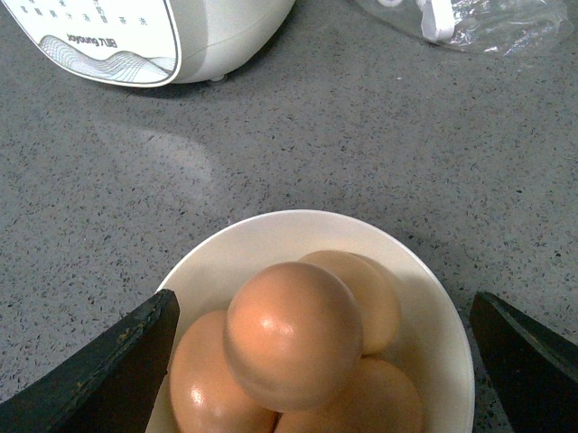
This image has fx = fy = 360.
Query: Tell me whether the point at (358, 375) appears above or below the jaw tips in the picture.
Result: below
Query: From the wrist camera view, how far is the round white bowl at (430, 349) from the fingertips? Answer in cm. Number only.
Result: 6
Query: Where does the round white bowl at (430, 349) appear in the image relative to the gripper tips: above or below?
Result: below
